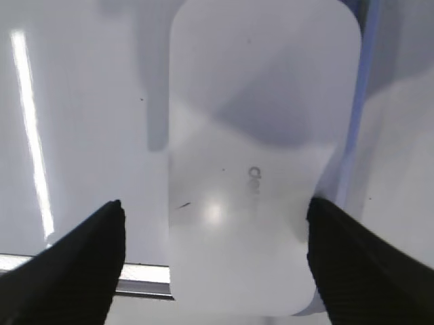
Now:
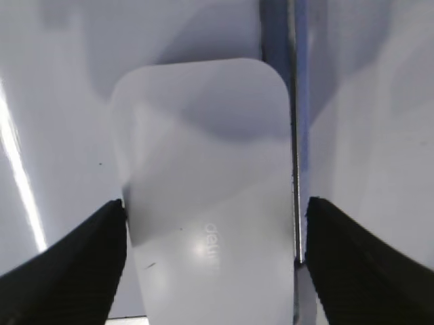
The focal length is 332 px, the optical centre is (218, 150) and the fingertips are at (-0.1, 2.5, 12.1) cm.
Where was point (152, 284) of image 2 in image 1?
[181, 227]
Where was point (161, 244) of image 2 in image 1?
[197, 185]
